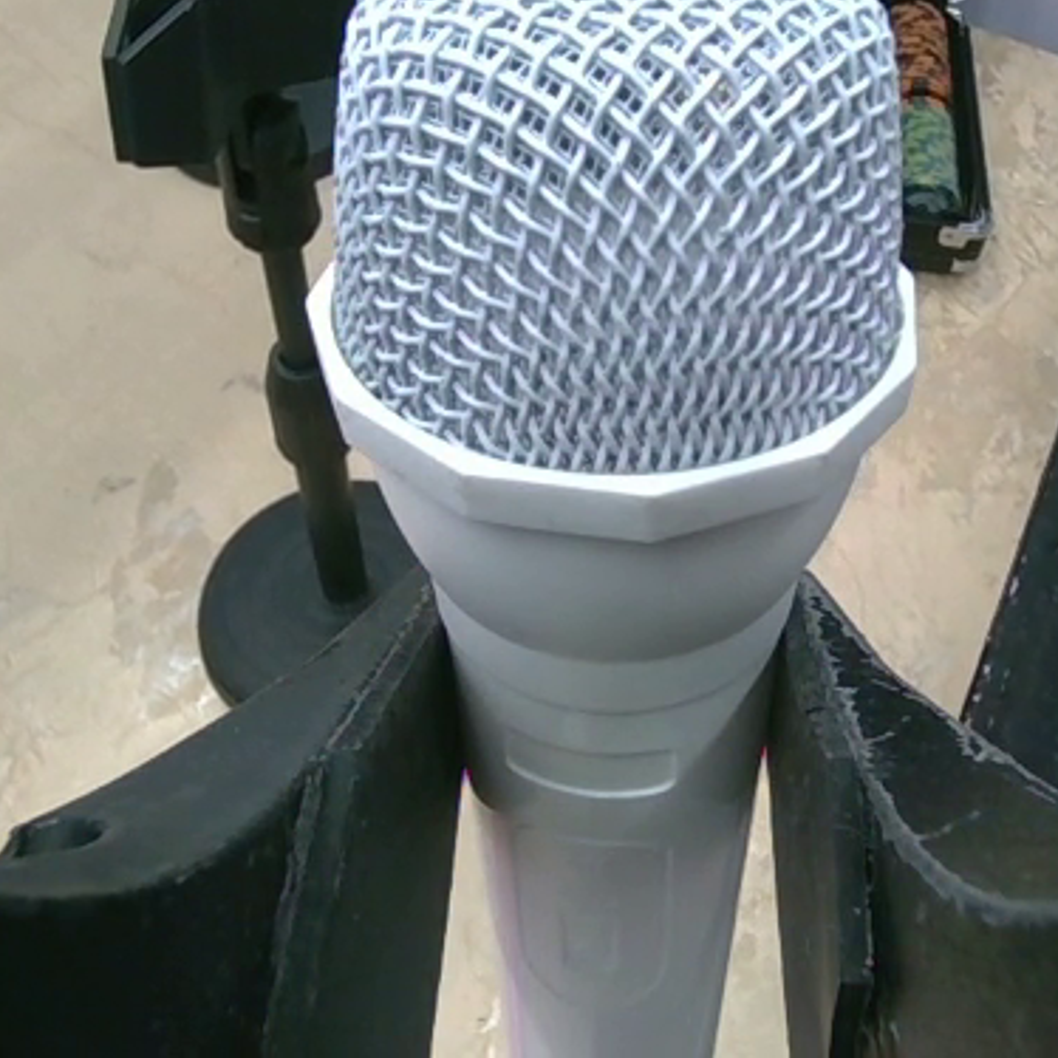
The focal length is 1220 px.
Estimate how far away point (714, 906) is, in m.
0.14
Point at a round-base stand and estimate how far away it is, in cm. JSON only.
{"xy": [270, 620], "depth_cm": 45.0}
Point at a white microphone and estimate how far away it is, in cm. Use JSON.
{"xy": [609, 306], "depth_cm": 8.2}
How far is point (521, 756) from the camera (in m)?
0.12
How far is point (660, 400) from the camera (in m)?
0.09
